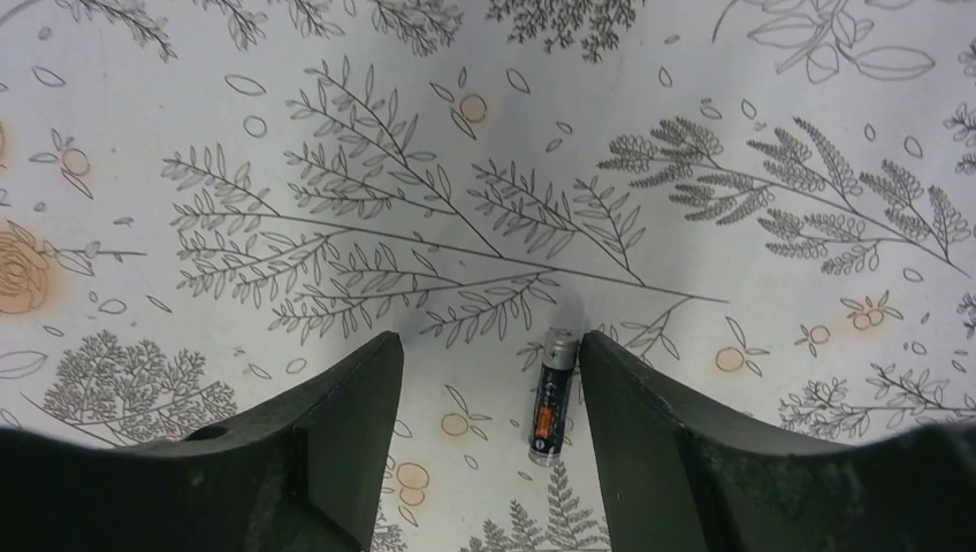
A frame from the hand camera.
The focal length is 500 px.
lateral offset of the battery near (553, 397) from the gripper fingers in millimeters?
right: 20 mm
